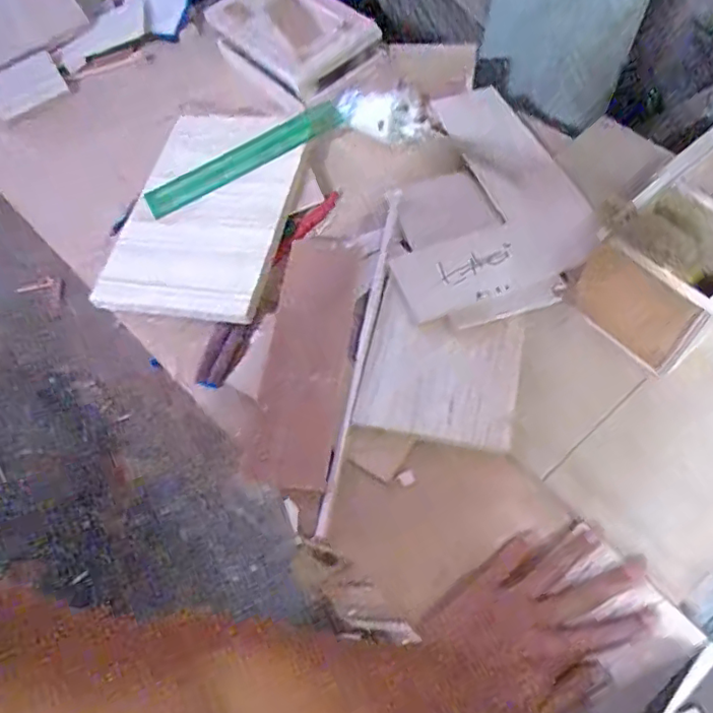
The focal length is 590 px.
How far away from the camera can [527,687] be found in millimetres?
438

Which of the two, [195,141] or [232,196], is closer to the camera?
[232,196]

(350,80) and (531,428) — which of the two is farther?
(350,80)

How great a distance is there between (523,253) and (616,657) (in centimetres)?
36.9

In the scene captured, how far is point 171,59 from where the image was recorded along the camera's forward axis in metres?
0.938

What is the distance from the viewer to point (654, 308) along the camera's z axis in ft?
1.752

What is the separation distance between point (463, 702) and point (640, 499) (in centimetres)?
22.4

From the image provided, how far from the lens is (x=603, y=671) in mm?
439

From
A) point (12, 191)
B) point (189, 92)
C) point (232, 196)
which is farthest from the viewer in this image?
point (12, 191)

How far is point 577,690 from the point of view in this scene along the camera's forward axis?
437 mm

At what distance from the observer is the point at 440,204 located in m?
0.655

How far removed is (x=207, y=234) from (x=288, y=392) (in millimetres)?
217

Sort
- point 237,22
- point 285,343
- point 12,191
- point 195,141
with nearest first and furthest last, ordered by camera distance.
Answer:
point 285,343, point 195,141, point 237,22, point 12,191

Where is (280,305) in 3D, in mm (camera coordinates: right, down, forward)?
(-81, -55, 633)

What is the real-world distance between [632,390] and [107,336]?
1665 mm

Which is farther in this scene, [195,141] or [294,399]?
[195,141]

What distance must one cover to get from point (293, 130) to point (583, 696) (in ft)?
2.154

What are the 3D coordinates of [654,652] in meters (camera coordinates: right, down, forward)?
(0.224, 0.223, 0.444)

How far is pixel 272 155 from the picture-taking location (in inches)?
28.47

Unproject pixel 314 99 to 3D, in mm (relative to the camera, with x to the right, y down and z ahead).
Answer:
(-55, -335, 767)

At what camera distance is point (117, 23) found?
97.8 centimetres

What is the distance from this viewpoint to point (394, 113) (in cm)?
71.1

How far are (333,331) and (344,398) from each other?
0.248 feet
